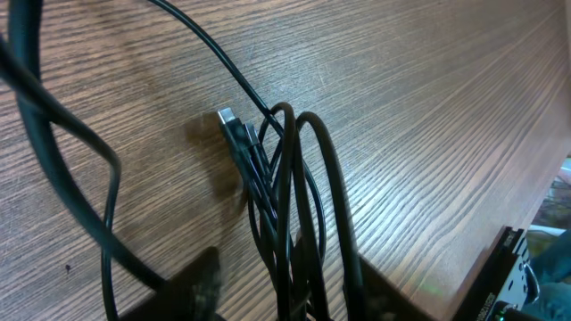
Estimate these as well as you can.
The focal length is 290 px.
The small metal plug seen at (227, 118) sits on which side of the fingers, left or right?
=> left
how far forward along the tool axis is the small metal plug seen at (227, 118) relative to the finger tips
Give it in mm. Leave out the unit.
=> 80
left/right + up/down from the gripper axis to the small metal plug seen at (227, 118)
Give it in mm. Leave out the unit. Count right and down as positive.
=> [-31, -24]
